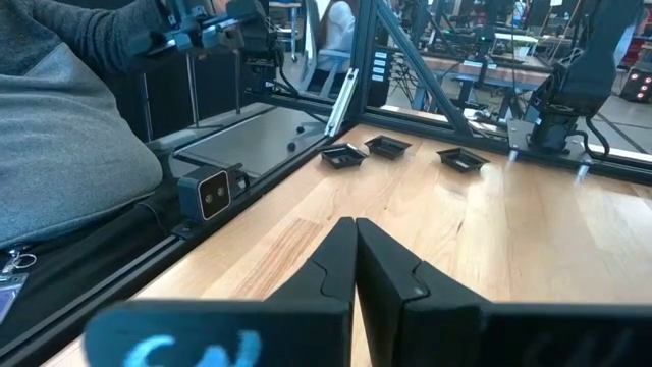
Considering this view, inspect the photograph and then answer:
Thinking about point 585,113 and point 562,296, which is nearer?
point 562,296

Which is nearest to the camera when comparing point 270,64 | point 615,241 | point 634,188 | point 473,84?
point 615,241

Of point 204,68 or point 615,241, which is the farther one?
point 204,68

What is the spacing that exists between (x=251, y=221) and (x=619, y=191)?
0.544 metres

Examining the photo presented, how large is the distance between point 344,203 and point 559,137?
0.414 meters

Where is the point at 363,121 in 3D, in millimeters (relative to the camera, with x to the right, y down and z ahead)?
(80, -125, 672)

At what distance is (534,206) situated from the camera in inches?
17.20

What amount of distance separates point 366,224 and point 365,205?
0.311 meters

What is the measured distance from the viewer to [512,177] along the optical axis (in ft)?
1.669

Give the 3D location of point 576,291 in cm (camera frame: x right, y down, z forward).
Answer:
(23.3, 9.9, 30.2)

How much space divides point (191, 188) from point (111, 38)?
0.345 metres

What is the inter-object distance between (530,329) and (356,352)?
0.222m

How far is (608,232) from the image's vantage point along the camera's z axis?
0.393 meters

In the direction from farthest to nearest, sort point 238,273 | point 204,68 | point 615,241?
point 204,68, point 615,241, point 238,273

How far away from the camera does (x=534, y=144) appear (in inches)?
22.68

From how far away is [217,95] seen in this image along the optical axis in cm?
294.7

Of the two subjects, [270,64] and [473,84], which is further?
[473,84]

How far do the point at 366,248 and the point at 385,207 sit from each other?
0.324 metres

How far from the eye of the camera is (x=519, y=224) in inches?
15.53

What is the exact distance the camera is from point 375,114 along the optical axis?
2.235 ft

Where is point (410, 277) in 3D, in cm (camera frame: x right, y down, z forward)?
(1.8, 1.9, 6.7)

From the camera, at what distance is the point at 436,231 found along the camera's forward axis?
0.368m

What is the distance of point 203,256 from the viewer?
0.303 m
